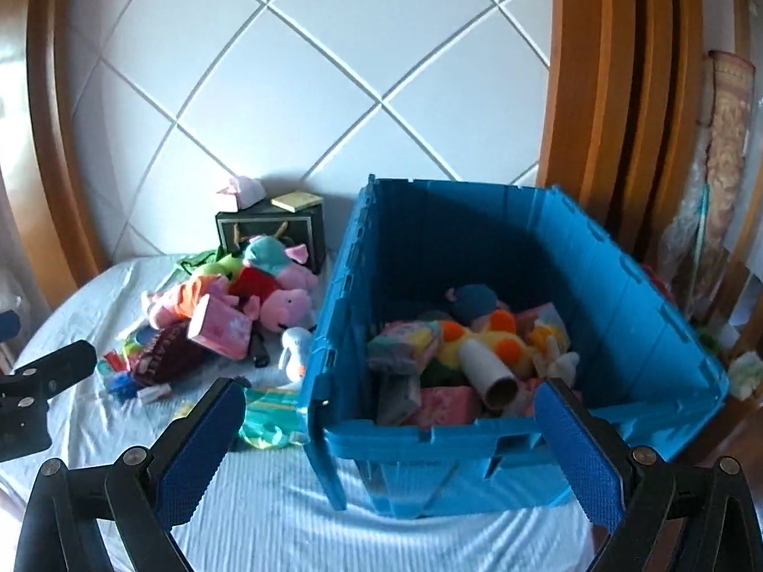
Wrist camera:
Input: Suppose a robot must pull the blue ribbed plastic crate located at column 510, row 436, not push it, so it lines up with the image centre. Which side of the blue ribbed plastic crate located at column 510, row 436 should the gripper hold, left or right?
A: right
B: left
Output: B
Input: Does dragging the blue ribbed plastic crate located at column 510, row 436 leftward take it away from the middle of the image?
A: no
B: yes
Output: A
